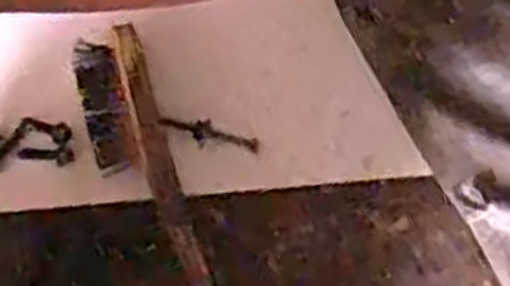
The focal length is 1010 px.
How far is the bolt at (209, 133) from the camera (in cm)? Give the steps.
Endpoints: (159, 124), (258, 140)
Physical span ≈ 7.2 cm
Span in pixels = sqrt((258 - 159)^2 + (140 - 124)^2) = 100 px
Distance = focal length * physical span / span in pixels = 1010 * 7.2 / 100 = 72.7 cm
